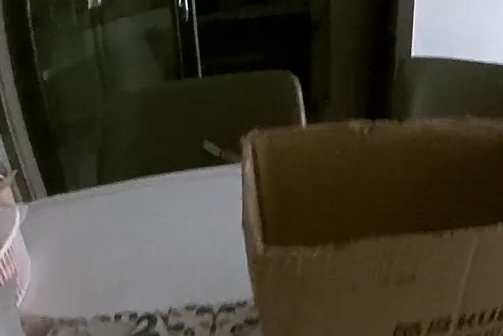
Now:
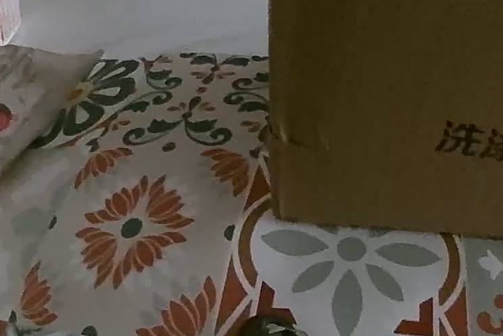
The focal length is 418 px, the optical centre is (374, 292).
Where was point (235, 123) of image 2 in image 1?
out of view
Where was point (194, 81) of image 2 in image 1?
[204, 331]
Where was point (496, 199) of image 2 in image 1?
out of view
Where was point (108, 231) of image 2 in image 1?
out of view
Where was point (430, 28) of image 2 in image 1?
out of view
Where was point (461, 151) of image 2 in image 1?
out of view
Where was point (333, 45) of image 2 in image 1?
out of view
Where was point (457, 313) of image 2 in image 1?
out of view
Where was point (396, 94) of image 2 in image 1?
out of view
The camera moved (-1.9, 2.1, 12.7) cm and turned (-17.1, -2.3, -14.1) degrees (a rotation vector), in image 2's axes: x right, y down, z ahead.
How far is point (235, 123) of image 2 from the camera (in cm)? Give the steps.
Same point in image 1: out of view, so can't triangulate
Estimated depth: about 18.7 cm
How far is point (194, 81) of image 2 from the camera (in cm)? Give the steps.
Same point in image 1: (204, 331)
Lens distortion: too large to triangulate
Estimated depth: about 20.2 cm
